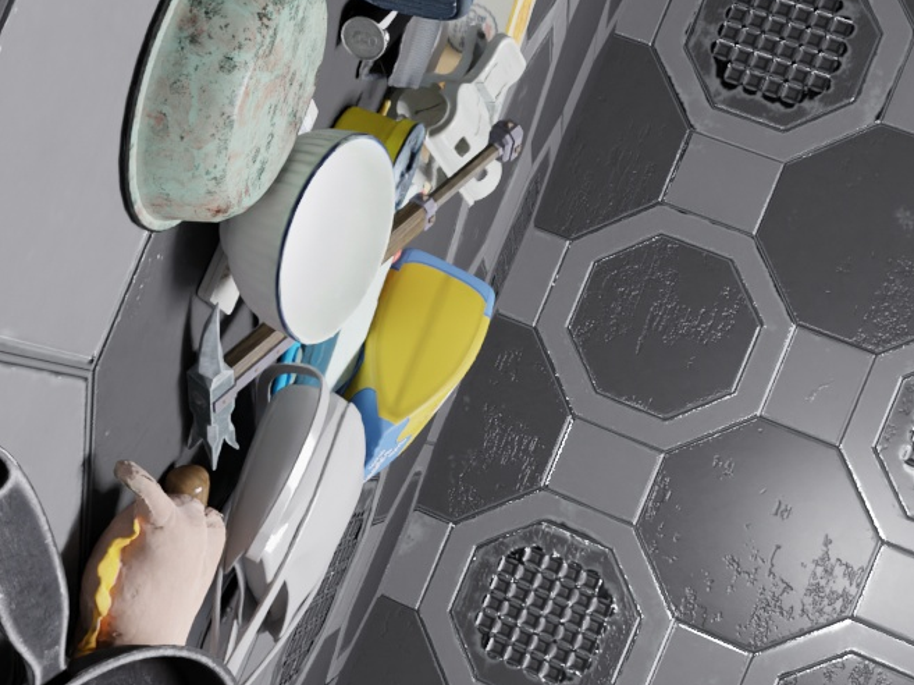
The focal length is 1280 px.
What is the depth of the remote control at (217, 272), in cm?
74.6
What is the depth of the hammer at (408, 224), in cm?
83.3
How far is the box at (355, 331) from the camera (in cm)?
99.9
